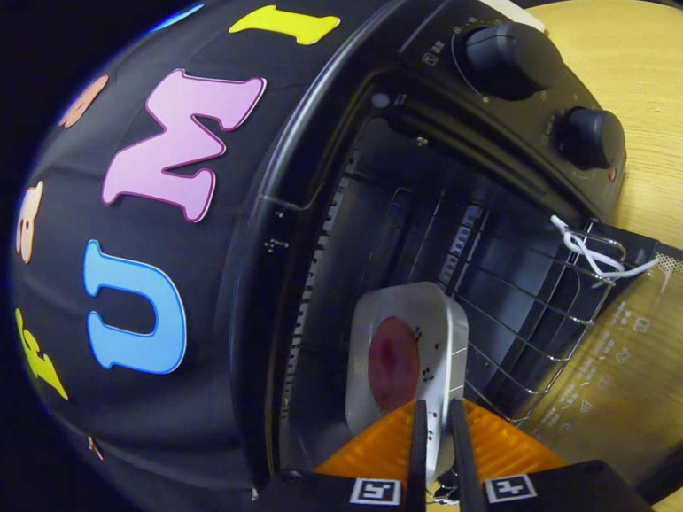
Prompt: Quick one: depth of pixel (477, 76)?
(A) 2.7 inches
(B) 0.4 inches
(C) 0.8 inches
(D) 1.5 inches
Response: A

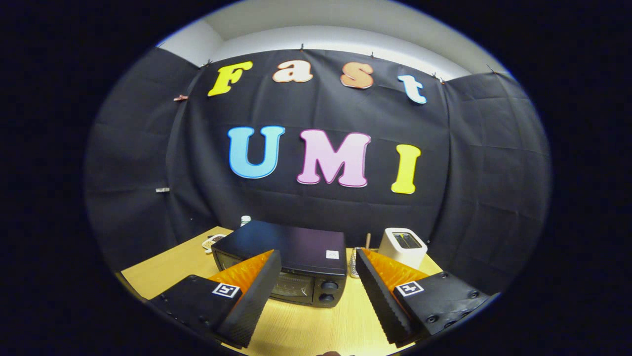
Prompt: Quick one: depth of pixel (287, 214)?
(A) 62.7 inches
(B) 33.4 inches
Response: B

